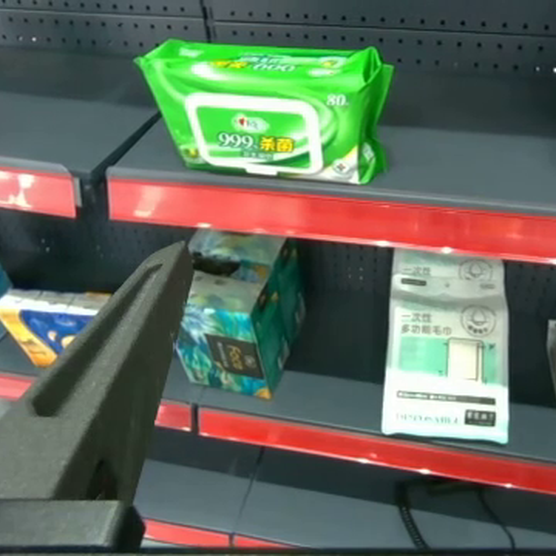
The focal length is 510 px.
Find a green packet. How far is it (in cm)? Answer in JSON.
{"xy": [271, 110], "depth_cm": 39.4}
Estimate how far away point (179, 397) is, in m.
0.689
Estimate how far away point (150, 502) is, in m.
0.921
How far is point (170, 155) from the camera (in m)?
0.470
